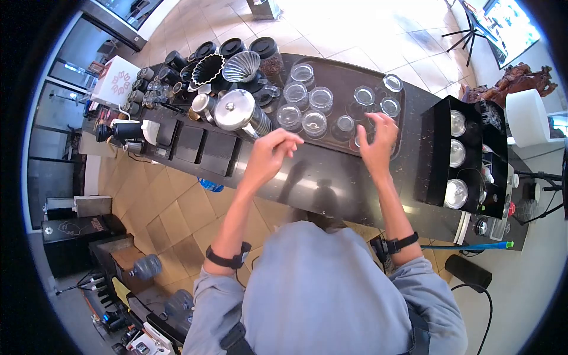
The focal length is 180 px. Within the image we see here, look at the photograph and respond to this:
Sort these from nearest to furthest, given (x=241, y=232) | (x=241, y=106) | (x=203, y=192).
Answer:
1. (x=241, y=232)
2. (x=241, y=106)
3. (x=203, y=192)

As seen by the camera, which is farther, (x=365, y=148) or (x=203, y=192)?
(x=203, y=192)

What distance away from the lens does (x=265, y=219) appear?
1499 millimetres

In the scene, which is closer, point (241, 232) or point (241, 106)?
point (241, 232)

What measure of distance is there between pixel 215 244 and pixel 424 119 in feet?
2.722

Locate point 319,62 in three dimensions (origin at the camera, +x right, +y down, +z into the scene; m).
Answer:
(0.080, -0.475, 0.624)

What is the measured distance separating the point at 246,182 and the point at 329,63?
592 millimetres

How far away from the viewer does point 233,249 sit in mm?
343

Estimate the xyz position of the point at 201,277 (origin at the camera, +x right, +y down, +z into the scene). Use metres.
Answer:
(-0.203, 0.202, 0.299)

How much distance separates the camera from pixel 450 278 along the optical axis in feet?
4.064

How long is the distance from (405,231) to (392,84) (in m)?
0.455

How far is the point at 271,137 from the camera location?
13.27 inches

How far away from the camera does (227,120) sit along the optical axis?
1.425 feet

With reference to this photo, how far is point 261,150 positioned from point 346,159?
56.3cm

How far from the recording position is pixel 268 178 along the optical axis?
350 mm

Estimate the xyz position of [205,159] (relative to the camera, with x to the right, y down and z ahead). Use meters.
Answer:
(-0.368, -0.080, 0.650)

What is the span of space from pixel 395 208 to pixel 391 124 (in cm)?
20.0

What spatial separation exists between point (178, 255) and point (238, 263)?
2.077m

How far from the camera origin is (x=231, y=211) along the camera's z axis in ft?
1.108

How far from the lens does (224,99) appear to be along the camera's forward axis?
42.9 centimetres

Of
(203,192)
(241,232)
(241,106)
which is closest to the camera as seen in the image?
(241,232)

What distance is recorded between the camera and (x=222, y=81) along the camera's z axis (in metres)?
0.569
